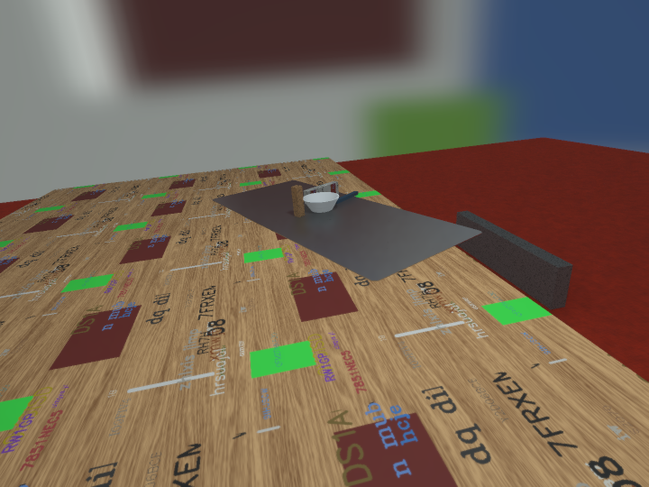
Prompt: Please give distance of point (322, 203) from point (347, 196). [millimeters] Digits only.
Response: 127

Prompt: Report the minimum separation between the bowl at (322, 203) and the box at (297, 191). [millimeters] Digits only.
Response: 10

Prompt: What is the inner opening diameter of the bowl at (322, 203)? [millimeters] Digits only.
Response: 81

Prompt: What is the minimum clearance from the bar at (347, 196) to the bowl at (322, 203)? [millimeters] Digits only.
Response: 17

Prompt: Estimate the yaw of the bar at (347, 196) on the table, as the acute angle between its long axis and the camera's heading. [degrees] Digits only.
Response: 41

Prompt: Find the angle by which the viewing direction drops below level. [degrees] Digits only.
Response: 23

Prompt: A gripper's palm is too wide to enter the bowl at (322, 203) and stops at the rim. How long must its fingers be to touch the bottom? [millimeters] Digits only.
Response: 28

